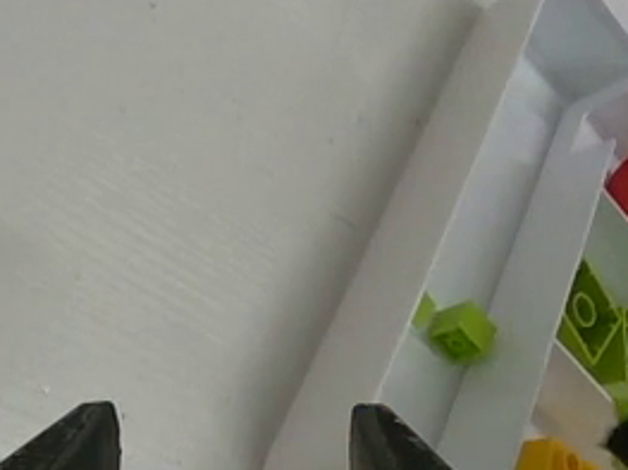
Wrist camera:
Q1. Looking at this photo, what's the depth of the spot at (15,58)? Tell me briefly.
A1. Looks like 26.6 centimeters.

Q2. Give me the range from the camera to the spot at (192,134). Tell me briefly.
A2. 29.8 centimeters from the camera.

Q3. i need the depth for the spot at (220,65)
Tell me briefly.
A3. Roughly 31.5 centimeters from the viewpoint.

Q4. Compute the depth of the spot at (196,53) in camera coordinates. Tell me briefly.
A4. I'd say 31.0 centimeters.

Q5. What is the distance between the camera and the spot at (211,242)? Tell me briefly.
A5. Roughly 28.9 centimeters.

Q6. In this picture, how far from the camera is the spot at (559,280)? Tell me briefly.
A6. It's roughly 33.7 centimeters from the lens.

